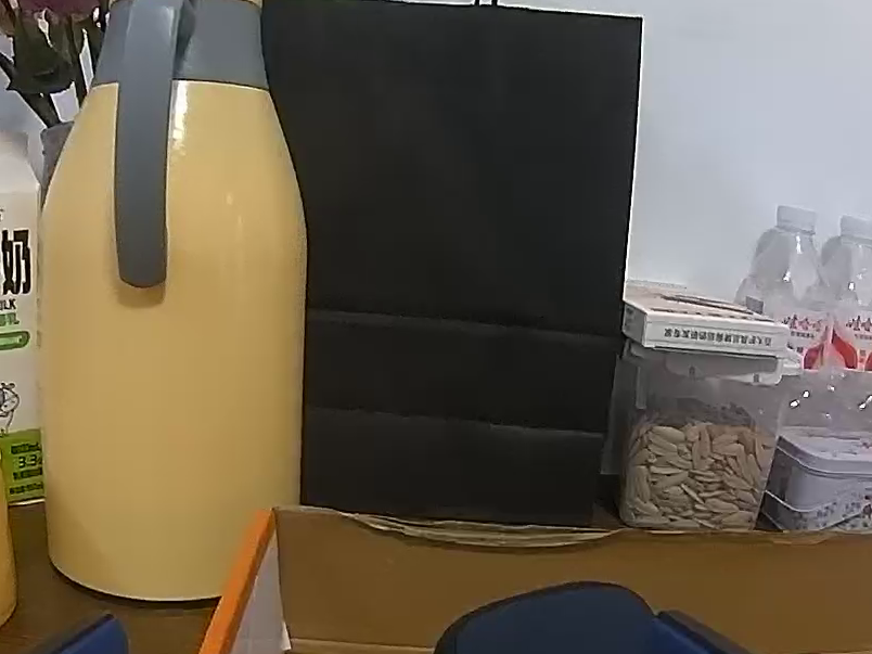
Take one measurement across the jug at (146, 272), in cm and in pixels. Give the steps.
True size ~ 12.6 cm
Endpoints: (42, 272), (305, 272)
Size in the image = 305 - 42 = 263 px
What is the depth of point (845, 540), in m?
0.330
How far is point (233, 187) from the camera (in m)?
0.348
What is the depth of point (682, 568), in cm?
33.4
